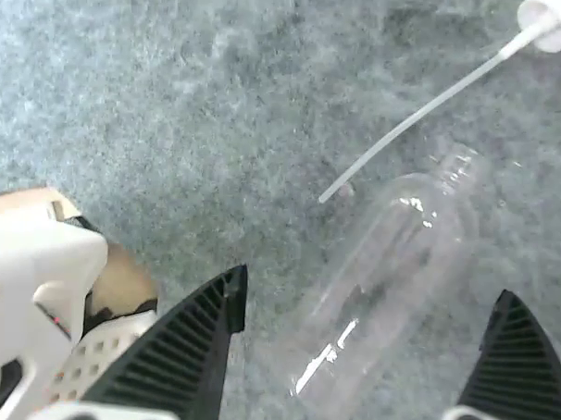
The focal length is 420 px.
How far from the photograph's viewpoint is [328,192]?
18.4 cm

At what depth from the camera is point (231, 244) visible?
7.64 inches

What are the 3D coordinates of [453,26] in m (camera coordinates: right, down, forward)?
(0.071, -0.075, 0.171)

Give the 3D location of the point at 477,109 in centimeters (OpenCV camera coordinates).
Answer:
(8.2, -4.2, 17.3)

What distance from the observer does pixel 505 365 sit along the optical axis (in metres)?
0.09

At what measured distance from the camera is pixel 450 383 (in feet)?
0.61

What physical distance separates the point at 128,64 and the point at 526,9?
169 mm

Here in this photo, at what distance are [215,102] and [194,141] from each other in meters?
0.02

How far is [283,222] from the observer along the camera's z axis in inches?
7.47

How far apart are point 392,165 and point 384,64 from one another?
0.04 meters

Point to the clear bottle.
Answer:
(425, 215)

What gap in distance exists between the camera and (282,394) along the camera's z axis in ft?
0.65

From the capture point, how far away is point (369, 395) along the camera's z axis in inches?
7.50

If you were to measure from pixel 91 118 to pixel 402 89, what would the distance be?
140mm

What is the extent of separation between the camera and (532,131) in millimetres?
171
